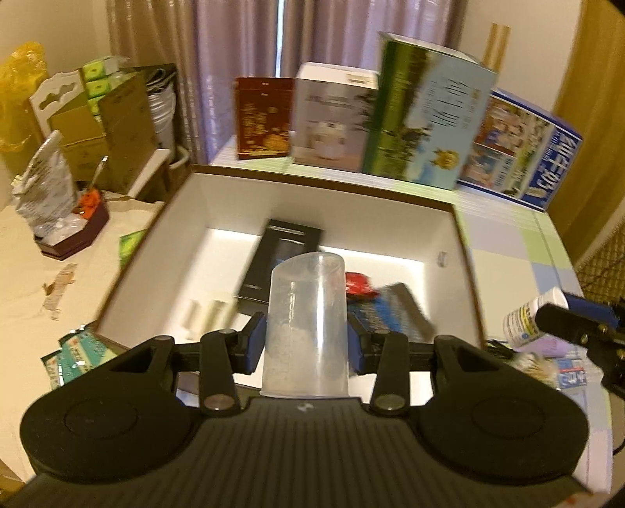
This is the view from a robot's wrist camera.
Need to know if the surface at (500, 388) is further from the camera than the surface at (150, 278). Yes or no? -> No
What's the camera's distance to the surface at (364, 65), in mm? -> 1139
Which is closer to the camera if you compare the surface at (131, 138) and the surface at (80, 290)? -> surface at (80, 290)
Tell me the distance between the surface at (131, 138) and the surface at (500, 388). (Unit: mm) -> 1248
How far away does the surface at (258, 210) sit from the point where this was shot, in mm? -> 385
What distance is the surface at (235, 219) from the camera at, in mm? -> 404
